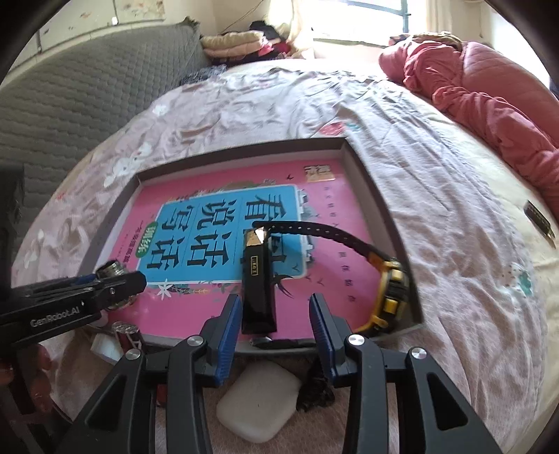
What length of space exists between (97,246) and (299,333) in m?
0.24

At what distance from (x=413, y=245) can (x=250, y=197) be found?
0.563ft

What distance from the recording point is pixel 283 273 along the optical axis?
167mm

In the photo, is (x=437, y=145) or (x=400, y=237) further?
(x=437, y=145)

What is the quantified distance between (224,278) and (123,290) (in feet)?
0.28

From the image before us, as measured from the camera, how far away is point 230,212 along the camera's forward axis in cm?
21.5

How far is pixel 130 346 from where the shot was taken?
99 millimetres

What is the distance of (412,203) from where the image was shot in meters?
0.20

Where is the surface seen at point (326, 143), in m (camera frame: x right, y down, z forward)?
(0.061, -0.125, 0.241)

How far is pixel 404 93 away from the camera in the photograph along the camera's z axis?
0.50m

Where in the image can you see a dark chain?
(316, 388)

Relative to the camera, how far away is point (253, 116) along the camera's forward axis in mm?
387

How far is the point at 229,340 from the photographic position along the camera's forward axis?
8.4cm

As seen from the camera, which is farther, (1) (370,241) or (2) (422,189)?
(2) (422,189)

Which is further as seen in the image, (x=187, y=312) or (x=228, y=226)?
(x=228, y=226)

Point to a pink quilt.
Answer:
(489, 98)

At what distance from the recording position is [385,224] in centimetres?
15.9

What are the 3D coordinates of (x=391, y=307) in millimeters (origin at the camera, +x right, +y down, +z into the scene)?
(60, 33, 98)

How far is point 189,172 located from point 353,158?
0.702 feet

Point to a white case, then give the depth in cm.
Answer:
[259,405], 10.7 cm
